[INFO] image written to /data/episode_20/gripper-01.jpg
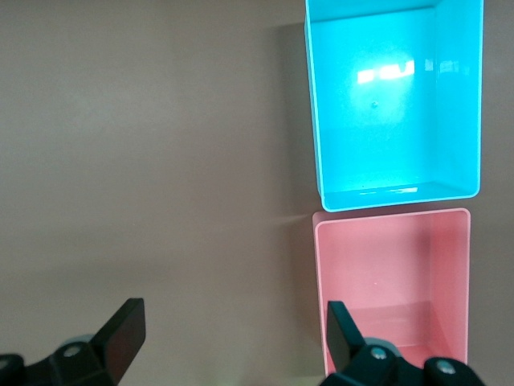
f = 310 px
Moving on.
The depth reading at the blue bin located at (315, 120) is 475 millimeters.
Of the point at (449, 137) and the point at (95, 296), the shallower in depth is the point at (449, 137).
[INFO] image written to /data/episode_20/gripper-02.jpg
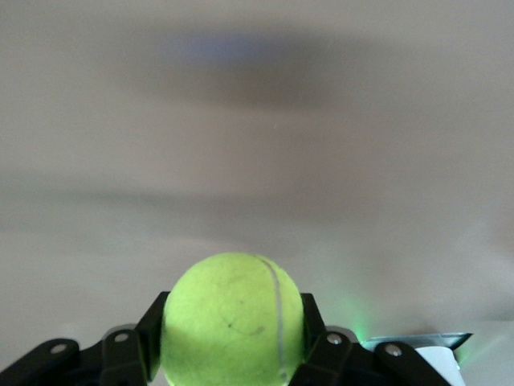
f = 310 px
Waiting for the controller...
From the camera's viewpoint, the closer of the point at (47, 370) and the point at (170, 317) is the point at (47, 370).
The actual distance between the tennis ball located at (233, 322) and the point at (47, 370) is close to 60 millimeters.
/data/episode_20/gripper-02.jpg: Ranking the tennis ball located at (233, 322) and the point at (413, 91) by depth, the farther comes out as the point at (413, 91).
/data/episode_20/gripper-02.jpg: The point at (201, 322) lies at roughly 116 millimeters from the camera.
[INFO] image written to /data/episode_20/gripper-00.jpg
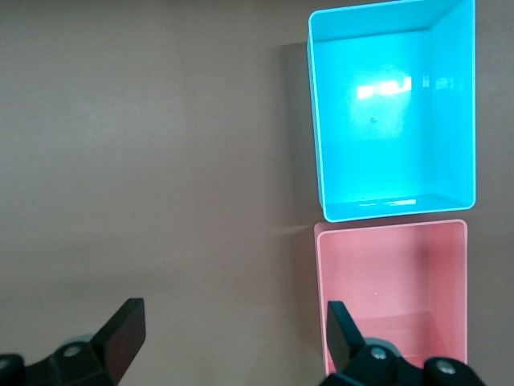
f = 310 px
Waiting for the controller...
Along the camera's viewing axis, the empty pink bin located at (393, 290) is 609 millimeters out.
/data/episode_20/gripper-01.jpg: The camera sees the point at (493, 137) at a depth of 546 millimeters.
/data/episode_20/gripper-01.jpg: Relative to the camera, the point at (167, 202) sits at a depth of 586 millimeters.
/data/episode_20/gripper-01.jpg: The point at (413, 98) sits 541 millimeters from the camera.
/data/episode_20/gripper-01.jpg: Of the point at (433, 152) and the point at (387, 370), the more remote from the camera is the point at (433, 152).
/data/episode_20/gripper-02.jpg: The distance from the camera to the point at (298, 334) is 121 millimeters.
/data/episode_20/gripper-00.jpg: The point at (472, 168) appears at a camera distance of 476 millimeters.
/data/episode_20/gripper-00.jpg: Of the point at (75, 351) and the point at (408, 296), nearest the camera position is the point at (75, 351).
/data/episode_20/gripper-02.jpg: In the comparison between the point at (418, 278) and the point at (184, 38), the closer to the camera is the point at (184, 38).
